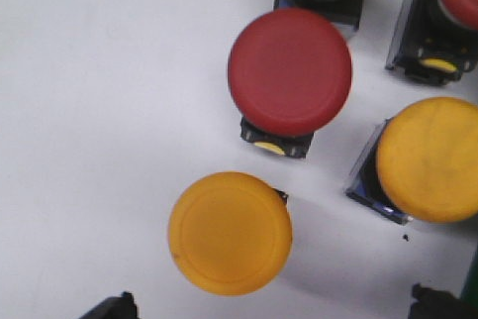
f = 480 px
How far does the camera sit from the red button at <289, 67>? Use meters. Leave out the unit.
0.147
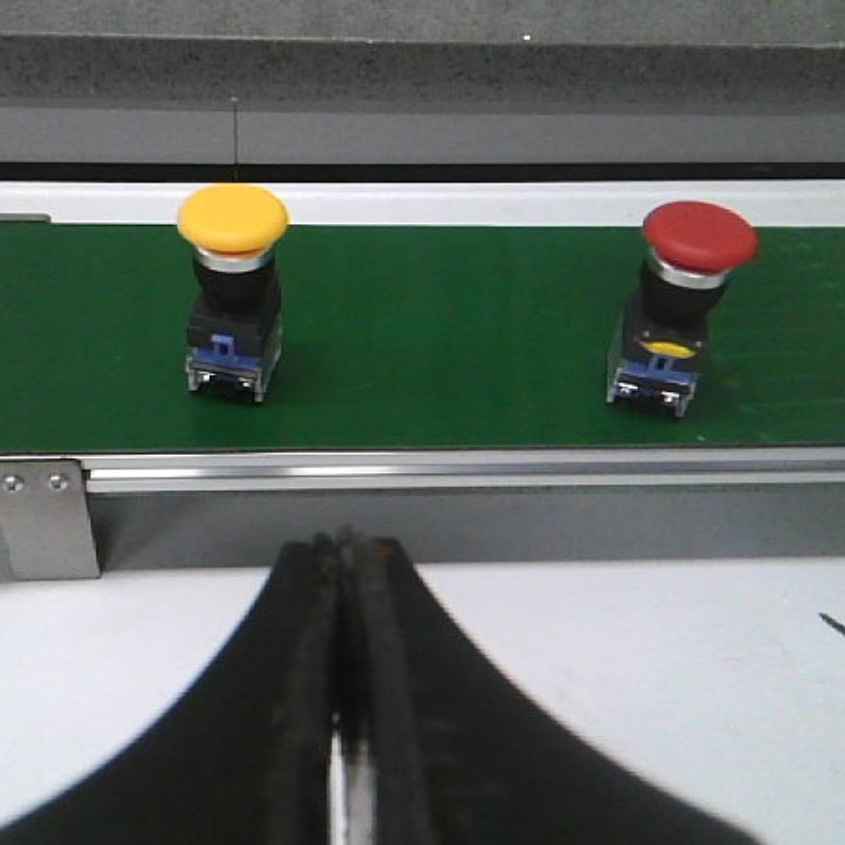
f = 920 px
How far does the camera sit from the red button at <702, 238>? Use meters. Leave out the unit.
0.325
